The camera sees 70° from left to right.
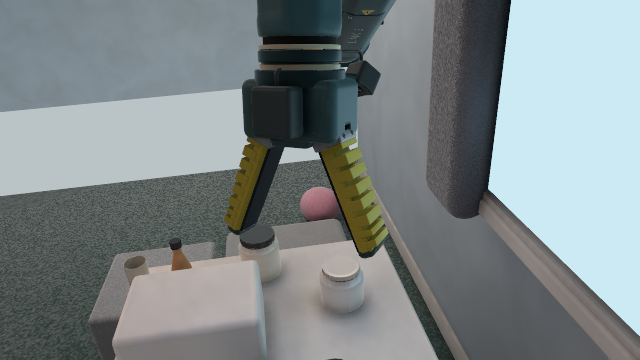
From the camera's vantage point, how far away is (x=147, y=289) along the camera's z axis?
1.044 meters

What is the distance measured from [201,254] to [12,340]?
40.71 inches

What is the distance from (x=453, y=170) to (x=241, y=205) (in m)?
0.980

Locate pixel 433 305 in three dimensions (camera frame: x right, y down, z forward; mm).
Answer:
(530, 586, 2142)

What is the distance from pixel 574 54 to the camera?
88.5 centimetres

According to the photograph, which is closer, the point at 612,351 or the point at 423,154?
the point at 612,351

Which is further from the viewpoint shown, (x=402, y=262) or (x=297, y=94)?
(x=402, y=262)

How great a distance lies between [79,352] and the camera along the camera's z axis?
6.893ft

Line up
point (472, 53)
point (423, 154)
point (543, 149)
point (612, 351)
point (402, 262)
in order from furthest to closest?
point (402, 262) > point (423, 154) > point (472, 53) > point (543, 149) > point (612, 351)

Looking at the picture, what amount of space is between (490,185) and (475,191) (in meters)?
0.052

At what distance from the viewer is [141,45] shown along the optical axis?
554.1 centimetres

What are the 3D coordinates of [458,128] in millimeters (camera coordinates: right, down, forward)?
(364, -135, 1206)

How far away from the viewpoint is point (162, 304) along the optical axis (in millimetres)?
996

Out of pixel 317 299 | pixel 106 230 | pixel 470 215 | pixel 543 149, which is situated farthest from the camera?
pixel 106 230

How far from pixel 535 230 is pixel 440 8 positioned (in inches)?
24.26

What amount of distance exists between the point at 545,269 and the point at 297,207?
7.338 ft

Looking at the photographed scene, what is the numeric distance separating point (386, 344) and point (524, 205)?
47.7cm

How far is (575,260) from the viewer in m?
0.957

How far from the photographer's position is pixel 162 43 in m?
5.566

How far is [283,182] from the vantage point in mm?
3504

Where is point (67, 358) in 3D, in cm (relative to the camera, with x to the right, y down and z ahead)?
(-114.1, 80.7, 207.3)

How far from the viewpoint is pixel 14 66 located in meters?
5.436

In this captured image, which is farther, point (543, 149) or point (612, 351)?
point (543, 149)
